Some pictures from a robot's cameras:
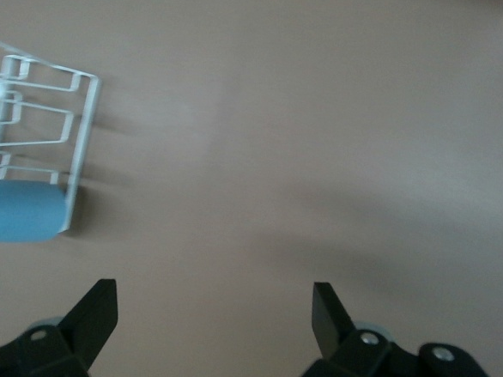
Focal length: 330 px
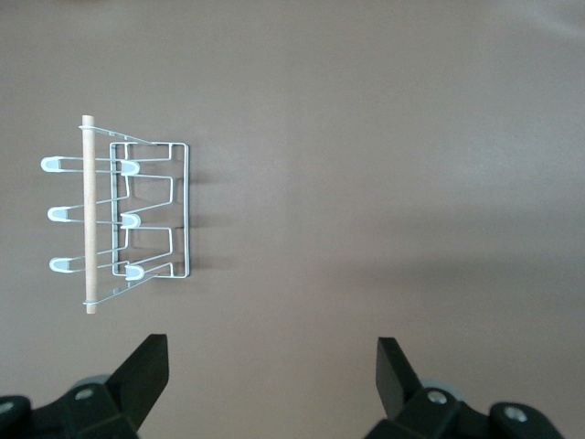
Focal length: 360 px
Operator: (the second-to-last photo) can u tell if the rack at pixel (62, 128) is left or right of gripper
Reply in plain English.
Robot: With respect to the fingers, the rack at pixel (62, 128) is located on the left.
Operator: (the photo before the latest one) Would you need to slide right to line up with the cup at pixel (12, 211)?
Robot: No
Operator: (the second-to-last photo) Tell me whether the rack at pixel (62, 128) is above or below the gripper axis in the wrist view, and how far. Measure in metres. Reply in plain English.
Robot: From the hand camera's perspective, the rack at pixel (62, 128) is offset from the gripper centerline by 0.101 m up.
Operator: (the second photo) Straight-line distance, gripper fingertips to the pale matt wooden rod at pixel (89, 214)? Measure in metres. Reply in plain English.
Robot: The separation between the fingertips and the pale matt wooden rod at pixel (89, 214) measures 0.381 m.
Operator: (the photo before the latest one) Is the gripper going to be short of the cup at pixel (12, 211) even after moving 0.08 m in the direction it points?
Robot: Yes
